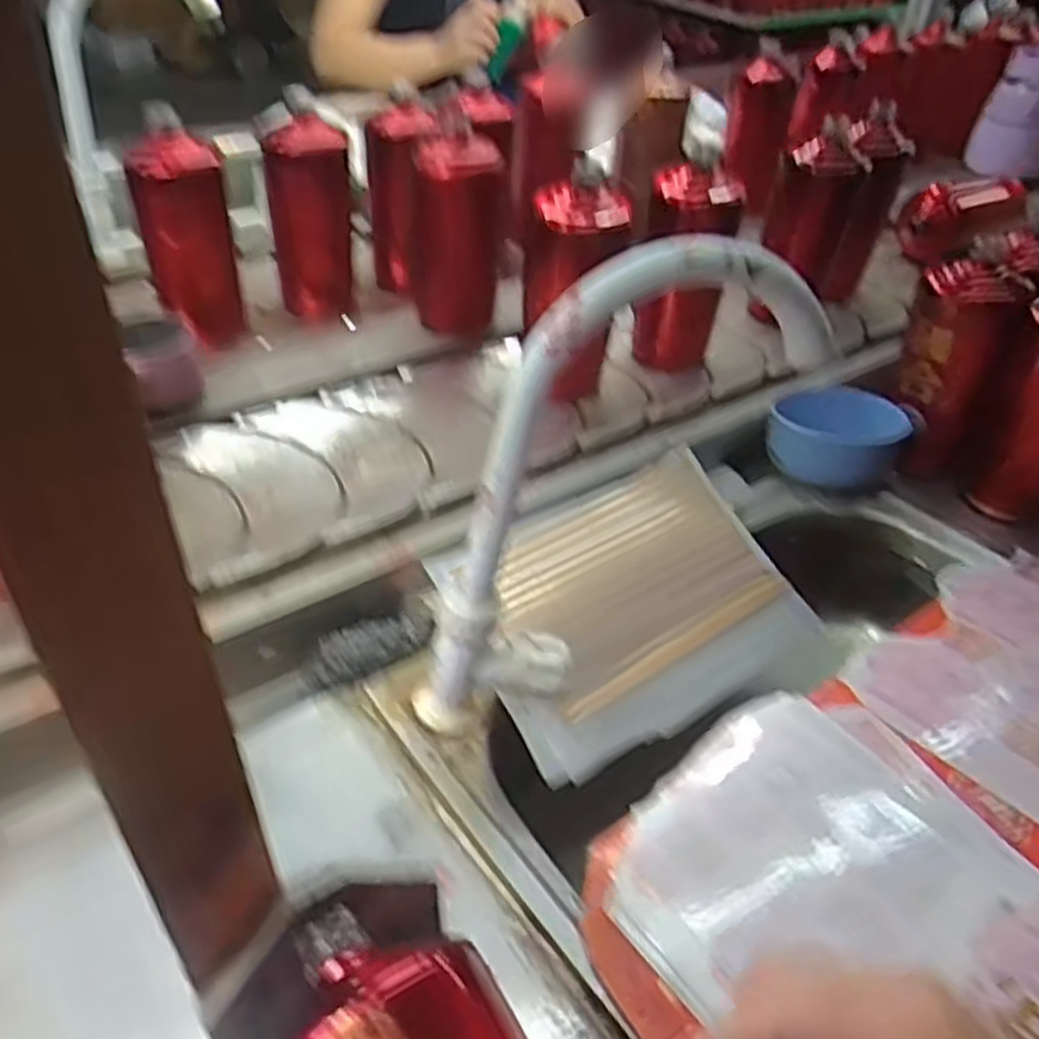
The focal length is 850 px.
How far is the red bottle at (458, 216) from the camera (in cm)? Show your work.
Opposite edges: (455, 96), (439, 334)
Real size ≈ 21.2 cm
Size in pixels = √((455 − 439)² + (334 − 96)²) = 239 px
Depth = focal length × real size ÷ size in pixels = 850 × 21.2 ÷ 239 = 75.4 cm
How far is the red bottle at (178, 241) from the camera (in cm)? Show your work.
Opposite edges: (159, 102), (208, 348)
Real size ≈ 21.9 cm
Size in pixels = √((208 − 159)² + (348 − 102)²) = 251 px
Depth = focal length × real size ÷ size in pixels = 850 × 21.9 ÷ 251 = 74.2 cm
